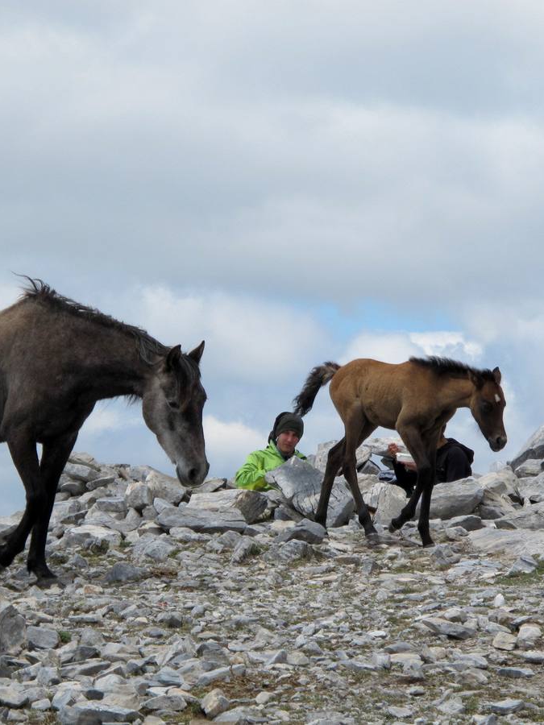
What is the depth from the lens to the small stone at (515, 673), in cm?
707.8
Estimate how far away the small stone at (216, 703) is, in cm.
621.5
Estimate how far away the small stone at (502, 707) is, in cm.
632.4
